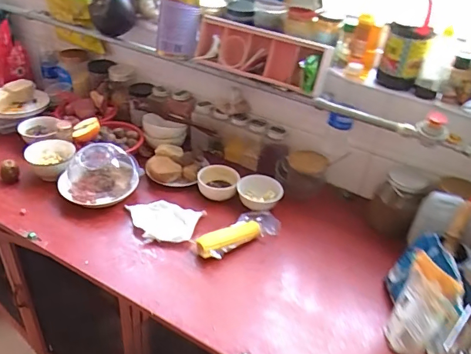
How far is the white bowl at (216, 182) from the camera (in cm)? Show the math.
Edges: (197, 179), (240, 179)
Real span ≈ 11.2 cm
Span in the image = 240 - 197 = 43 px
Focal length ≈ 420 px
Depth = focal length * real span / span in the image = 420 * 11.2 / 43 = 109.4 cm
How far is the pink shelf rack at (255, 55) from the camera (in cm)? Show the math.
Edges: (198, 37), (327, 73)
Real span ≈ 32.4 cm
Span in the image = sqrt((327 - 198)^2 + (73 - 37)^2) = 134 px
Depth = focal length * real span / span in the image = 420 * 32.4 / 134 = 101.6 cm
